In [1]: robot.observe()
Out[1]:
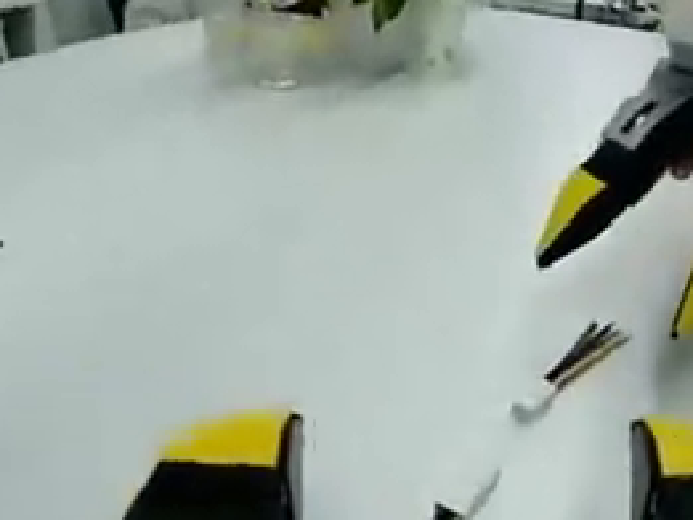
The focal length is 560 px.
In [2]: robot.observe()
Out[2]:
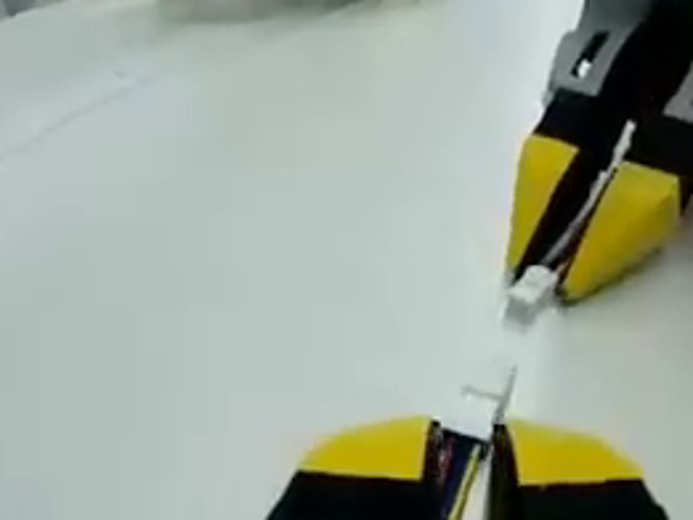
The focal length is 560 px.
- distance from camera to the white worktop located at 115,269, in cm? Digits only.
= 19.7
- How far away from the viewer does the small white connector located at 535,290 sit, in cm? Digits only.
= 16.4
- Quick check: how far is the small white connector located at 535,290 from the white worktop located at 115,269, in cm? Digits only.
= 14.7
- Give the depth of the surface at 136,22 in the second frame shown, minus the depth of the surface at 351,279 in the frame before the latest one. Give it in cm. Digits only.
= 33.7
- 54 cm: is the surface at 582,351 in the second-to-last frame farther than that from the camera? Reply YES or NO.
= NO
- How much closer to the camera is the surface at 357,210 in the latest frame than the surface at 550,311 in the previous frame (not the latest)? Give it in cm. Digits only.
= 3.8
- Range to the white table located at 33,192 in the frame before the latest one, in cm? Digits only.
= 37.5
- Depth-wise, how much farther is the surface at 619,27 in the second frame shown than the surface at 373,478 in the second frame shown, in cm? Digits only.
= 9.9
